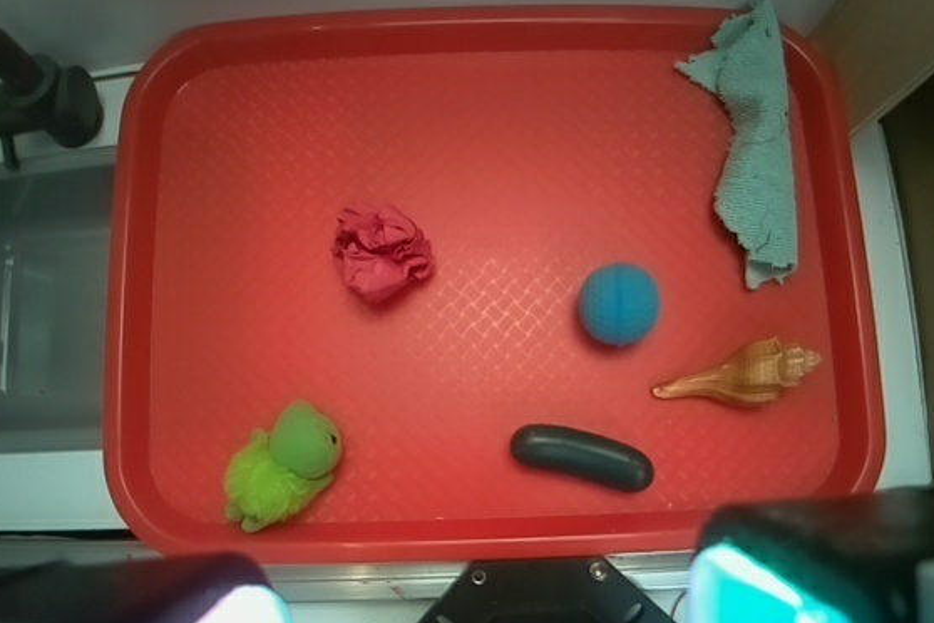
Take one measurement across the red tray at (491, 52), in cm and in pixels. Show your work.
Actual size ≈ 40.8 cm
Opposite edges: (110, 299), (864, 269)
Size in the image = √((864 − 110)² + (299 − 269)²) = 755 px
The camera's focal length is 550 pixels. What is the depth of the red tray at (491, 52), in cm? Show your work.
Depth = focal length × actual size / size in the image = 550 × 40.8 / 755 = 29.7 cm
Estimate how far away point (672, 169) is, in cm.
31.1
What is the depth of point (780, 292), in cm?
30.5
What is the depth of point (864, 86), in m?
0.290
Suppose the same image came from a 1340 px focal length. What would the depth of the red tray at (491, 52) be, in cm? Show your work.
Depth = focal length × actual size / size in the image = 1340 × 40.8 / 755 = 72.4 cm
